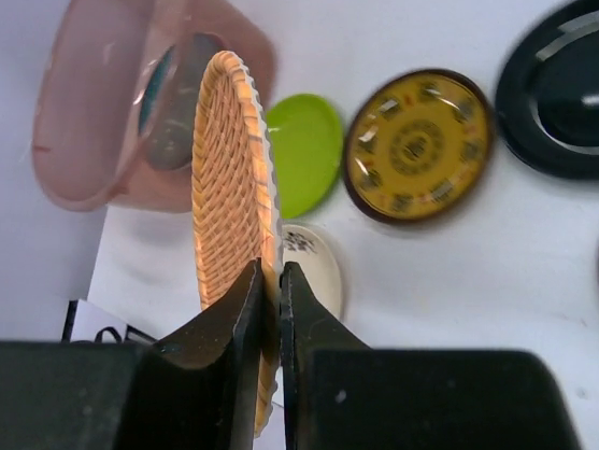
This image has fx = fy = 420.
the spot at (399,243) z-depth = 0.399 metres.
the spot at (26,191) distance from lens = 0.730 metres.
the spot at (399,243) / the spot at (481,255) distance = 0.075 metres.
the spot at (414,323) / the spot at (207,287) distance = 0.205 metres.
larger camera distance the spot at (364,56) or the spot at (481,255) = The spot at (364,56).
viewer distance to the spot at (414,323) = 0.376 metres.
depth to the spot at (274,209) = 0.135 metres.
